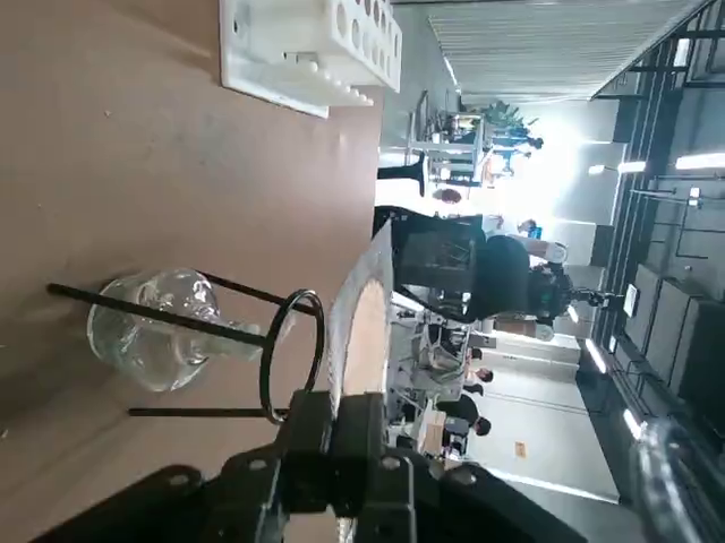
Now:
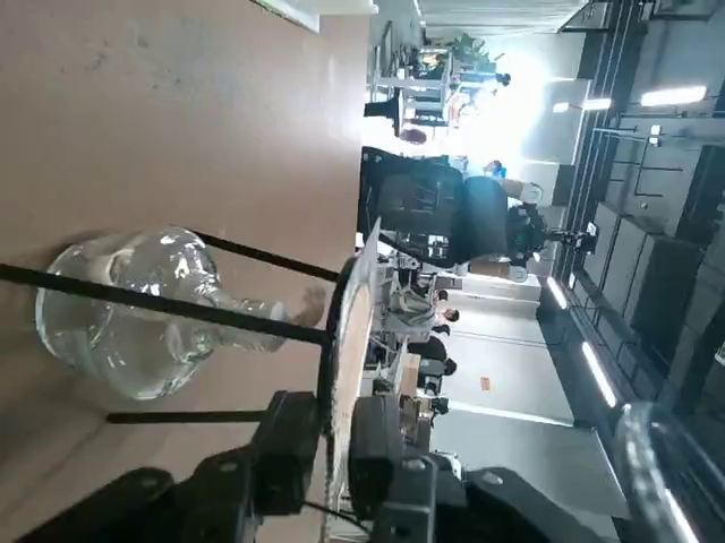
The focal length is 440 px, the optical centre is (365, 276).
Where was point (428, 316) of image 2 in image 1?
[458, 373]
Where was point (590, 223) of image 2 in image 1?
[631, 284]
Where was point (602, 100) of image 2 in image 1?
[638, 162]
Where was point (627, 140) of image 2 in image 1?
[666, 202]
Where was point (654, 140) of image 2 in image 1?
[693, 202]
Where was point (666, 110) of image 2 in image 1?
[705, 173]
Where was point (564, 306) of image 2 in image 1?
[605, 370]
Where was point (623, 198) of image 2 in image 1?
[665, 260]
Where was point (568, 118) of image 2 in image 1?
[604, 179]
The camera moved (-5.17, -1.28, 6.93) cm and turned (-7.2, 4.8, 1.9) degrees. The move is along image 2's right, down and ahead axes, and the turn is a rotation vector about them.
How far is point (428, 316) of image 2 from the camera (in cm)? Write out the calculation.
Same point in image 1: (458, 373)
Lens distortion: small
Corrected for the turn = (458, 373) rotated by (7.2, -4.8, -1.9) degrees = (421, 313)
Parallax in x = 421 - 428 = -7 px, too small to triangulate
Estimated depth ≈ 458.6 cm
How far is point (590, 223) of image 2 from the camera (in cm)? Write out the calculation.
Same point in image 1: (631, 284)
Lens distortion: small
Corrected for the turn = (631, 284) rotated by (7.2, -4.8, -1.9) degrees = (584, 221)
Parallax in x = 584 - 590 = -6 px, too small to triangulate
Estimated depth ≈ 615.7 cm
